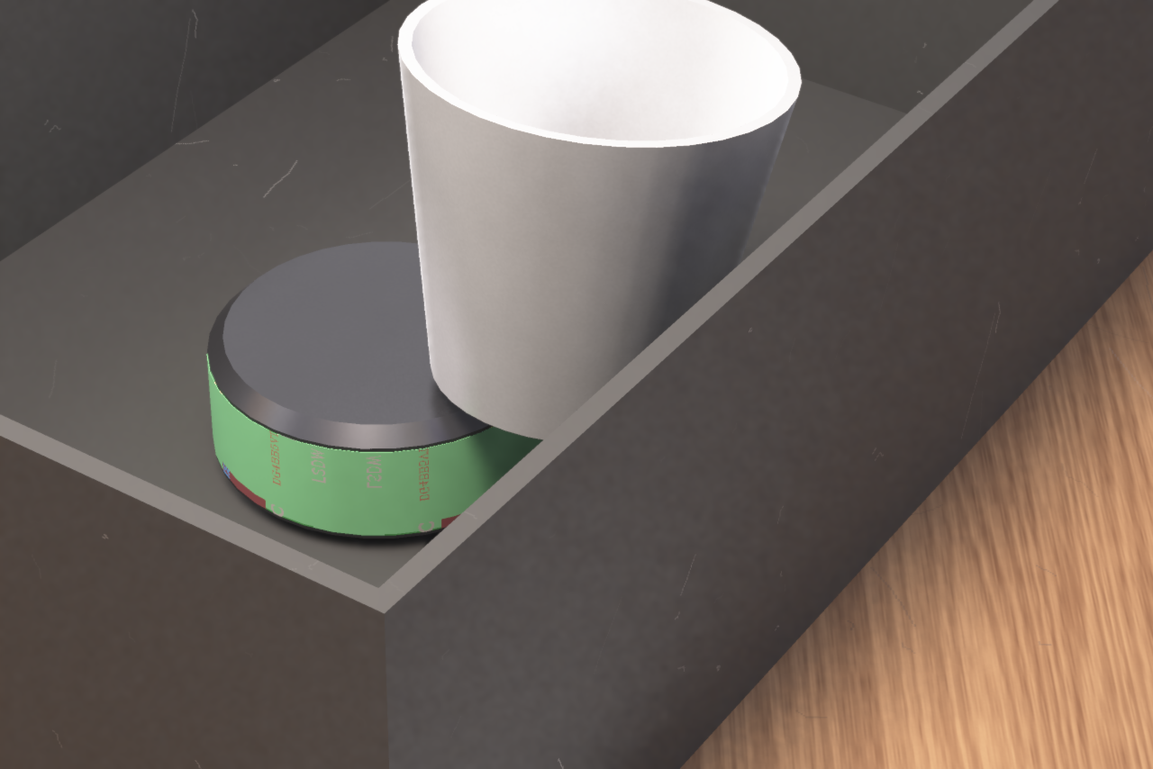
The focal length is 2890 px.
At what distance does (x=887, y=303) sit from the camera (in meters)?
0.647

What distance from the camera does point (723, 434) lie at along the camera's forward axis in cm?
59.4

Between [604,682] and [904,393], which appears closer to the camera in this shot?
[604,682]

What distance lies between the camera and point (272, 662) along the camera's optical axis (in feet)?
1.709

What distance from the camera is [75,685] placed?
22.13 inches

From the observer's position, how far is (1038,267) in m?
0.727

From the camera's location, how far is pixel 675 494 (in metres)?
0.583

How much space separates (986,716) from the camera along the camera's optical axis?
0.655m

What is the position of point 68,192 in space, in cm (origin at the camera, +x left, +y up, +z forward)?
(14.1, 5.3, 80.3)

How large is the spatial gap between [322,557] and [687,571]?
120 millimetres

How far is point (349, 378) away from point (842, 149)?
21.2 centimetres

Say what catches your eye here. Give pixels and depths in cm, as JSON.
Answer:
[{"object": "cup", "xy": [572, 213], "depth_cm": 61.8}]

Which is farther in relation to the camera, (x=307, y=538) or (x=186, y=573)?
(x=307, y=538)

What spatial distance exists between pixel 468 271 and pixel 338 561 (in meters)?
0.088

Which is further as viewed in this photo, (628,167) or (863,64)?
(863,64)

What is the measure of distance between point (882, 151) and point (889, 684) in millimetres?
127

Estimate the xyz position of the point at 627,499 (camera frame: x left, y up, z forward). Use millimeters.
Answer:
(-10, -22, 564)

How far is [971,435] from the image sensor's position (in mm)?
728
